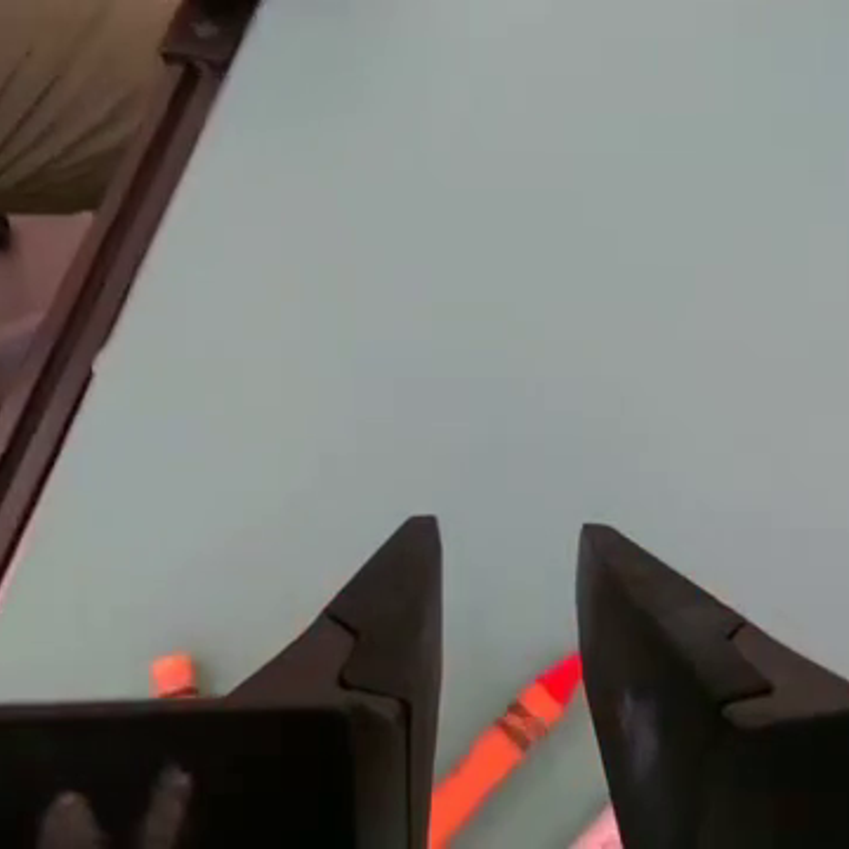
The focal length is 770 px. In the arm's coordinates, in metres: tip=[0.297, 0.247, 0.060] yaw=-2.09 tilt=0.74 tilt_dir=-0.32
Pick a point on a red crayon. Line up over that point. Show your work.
Red crayon: at (515, 718)
Going straight down, the gripper lands at: (539, 611)
Offset right in the image ≈ -0.005 m
Offset up in the image ≈ -0.021 m
Image right, in the arm's axes = (cos(yaw), sin(yaw)) = (cos(-2.09), sin(-2.09)) = (-0.496, -0.868)
Image up, in the arm's axes = (-sin(yaw), cos(yaw)) = (0.868, -0.496)
Move = offset right * image right + offset up * image up = -0.005 * (-0.496, -0.868) + (-0.021) * (0.868, -0.496) = (-0.016, 0.015) m
Goal = tip + move = (0.297, 0.247) + (-0.016, 0.015) = (0.281, 0.262) m
Distance to move = sqrt((-0.016)^2 + 0.015^2) = 0.022 m
Lined up before moving (within 0.02 m)? 0.022 >= 0.02, so no
